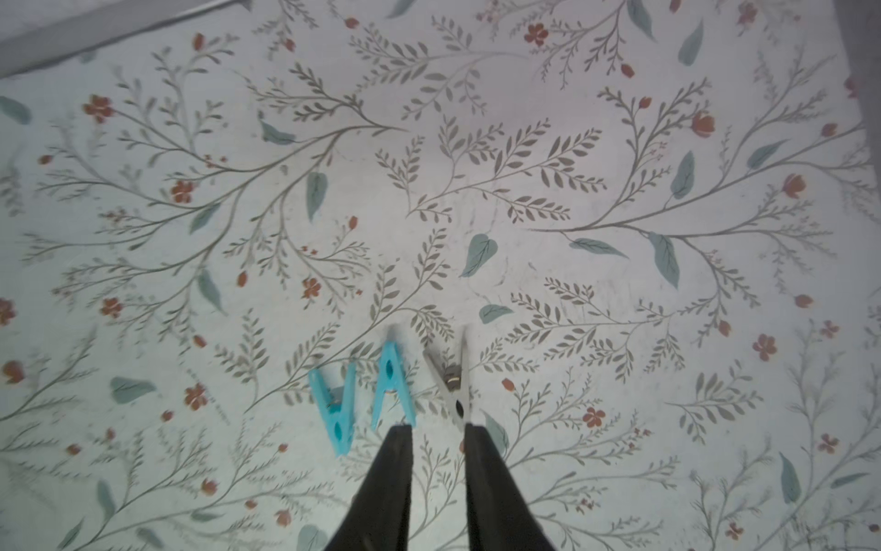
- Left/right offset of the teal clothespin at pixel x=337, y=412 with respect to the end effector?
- 6.8 centimetres to the left
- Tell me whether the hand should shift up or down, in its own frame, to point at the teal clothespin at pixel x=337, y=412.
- down
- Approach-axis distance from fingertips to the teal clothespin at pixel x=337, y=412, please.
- 8.3 centimetres
